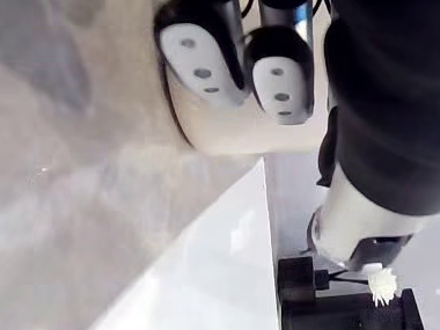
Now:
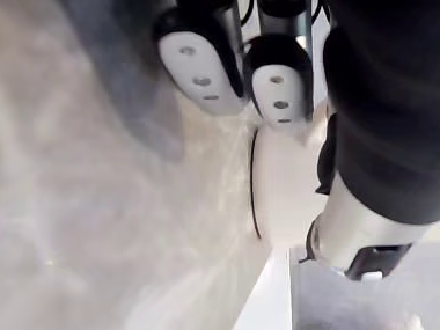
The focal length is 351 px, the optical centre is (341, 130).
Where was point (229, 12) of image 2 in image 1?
on the gripper
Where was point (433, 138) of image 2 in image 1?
on the gripper
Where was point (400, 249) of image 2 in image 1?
on the gripper
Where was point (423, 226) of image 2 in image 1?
on the gripper
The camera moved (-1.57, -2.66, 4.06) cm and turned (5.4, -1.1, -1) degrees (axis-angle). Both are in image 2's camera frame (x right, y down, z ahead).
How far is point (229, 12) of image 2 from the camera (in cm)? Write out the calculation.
Same point in image 1: it moves with the camera, so can't triangulate
Depth by eye ≈ 10.5 cm
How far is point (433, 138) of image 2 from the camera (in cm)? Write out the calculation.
Same point in image 1: it moves with the camera, so can't triangulate
Depth by eye ≈ 6.3 cm
